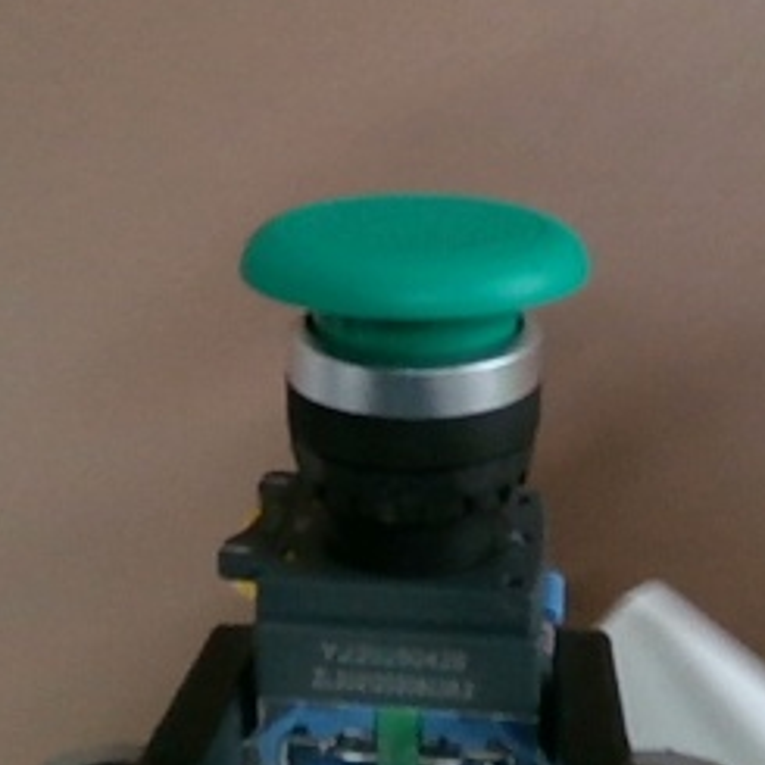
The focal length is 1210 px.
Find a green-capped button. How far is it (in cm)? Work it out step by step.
Position in the image: (413, 282)
Edges: (248, 281), (582, 281)
Span in pixels = 582 - 248 = 334 px
Physical span: about 3.7 cm
Distance from the camera = focal length * physical span / span in pixels = 1210 * 3.7 / 334 = 13.4 cm
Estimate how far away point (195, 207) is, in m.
0.380
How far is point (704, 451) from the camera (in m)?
0.367
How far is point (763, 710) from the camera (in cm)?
26.9
